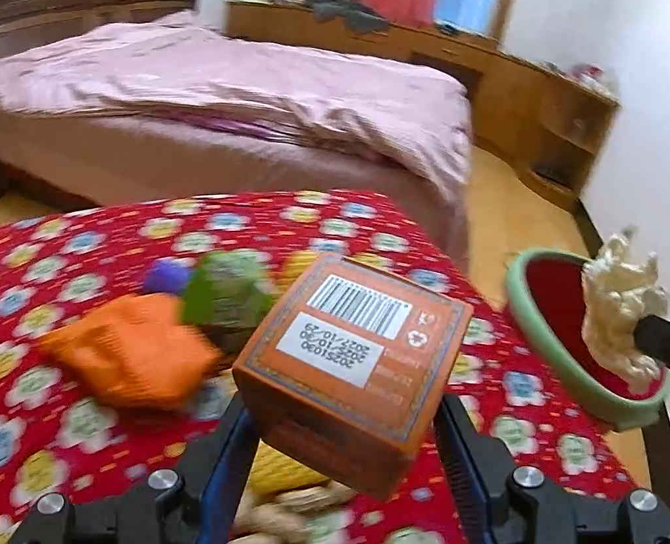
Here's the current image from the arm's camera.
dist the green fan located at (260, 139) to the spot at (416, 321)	No green fan in this image.
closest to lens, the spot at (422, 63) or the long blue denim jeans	No long blue denim jeans visible.
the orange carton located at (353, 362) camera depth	9 cm.
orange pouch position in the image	(133, 352)
